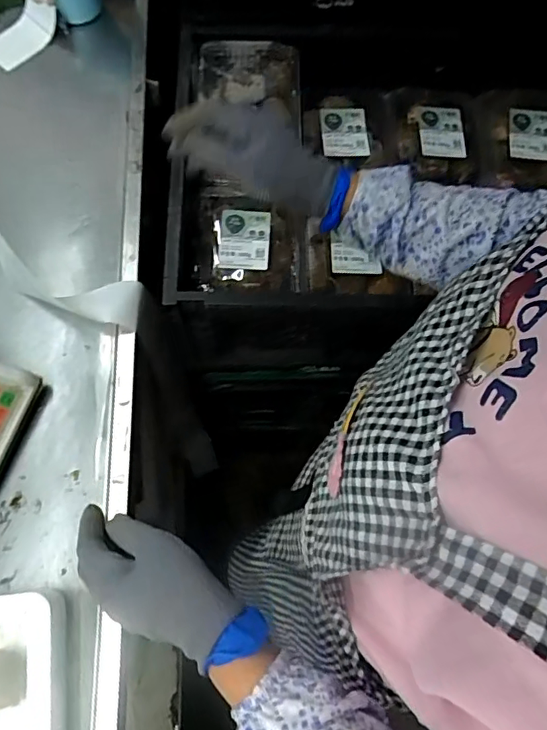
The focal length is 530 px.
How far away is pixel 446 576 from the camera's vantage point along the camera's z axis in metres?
0.21

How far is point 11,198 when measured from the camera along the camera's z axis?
669 mm

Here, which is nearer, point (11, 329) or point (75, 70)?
point (11, 329)

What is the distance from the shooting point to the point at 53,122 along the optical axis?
744 mm

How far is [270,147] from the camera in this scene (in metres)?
0.47

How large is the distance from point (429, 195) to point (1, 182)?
1.742 ft

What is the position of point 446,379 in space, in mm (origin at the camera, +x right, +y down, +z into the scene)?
(91, 8, 281)

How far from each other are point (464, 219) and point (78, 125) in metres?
0.57

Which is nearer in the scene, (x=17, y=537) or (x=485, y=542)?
(x=485, y=542)

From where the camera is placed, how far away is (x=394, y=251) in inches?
19.54

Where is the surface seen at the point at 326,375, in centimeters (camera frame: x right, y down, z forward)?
(7.8, 1.5, 78.6)

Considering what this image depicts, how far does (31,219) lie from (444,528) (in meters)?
0.63

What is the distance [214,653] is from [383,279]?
451 millimetres

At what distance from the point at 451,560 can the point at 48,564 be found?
470 mm

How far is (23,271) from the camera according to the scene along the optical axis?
0.66m

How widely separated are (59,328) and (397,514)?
0.51 meters

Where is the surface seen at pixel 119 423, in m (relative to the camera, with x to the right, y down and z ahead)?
(-0.165, 0.063, 0.573)

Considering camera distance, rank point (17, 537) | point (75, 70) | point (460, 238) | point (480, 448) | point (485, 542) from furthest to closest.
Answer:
1. point (75, 70)
2. point (17, 537)
3. point (460, 238)
4. point (480, 448)
5. point (485, 542)

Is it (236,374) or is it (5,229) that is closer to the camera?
(5,229)

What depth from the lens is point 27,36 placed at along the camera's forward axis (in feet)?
2.50

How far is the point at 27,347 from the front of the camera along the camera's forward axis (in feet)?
2.06

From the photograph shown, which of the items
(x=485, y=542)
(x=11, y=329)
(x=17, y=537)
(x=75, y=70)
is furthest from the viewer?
(x=75, y=70)

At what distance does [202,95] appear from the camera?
66.2 cm
